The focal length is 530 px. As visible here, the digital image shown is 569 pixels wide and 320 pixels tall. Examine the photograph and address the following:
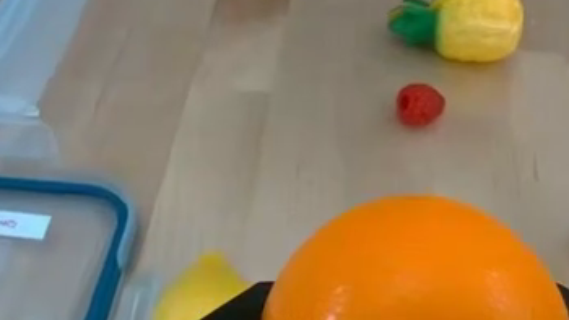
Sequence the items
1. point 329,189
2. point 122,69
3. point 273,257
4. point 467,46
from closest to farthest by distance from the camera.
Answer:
point 273,257 → point 329,189 → point 467,46 → point 122,69

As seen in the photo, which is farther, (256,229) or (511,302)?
(256,229)

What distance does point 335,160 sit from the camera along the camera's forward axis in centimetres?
28.1

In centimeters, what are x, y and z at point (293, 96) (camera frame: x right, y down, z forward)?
(0.6, -3.6, 30.8)

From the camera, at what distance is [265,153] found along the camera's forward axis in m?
0.28

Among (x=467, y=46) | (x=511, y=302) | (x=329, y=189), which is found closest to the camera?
(x=511, y=302)

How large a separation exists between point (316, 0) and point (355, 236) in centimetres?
30.1

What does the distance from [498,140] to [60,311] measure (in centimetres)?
23.2

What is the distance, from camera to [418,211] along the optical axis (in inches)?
3.10

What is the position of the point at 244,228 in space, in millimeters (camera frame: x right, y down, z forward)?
(-19, 33, 258)

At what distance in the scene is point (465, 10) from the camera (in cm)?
29.5

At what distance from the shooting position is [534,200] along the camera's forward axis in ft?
0.86

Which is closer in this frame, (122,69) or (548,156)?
(548,156)

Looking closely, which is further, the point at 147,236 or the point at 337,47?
the point at 337,47

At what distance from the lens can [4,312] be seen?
0.755 ft

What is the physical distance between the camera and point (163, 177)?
0.28 metres

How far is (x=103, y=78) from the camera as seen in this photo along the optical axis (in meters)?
0.32

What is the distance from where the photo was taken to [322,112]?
300mm

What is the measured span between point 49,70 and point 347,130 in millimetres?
167

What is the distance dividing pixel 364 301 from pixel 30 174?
9.82 inches

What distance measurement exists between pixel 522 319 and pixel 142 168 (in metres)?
0.24

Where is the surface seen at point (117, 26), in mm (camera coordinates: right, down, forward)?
(-99, -79, 345)

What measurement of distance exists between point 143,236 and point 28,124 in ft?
0.31
